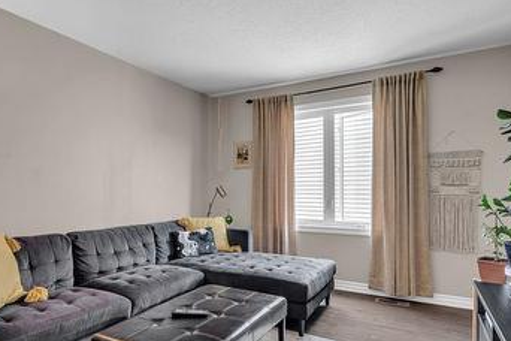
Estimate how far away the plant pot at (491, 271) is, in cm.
279.7
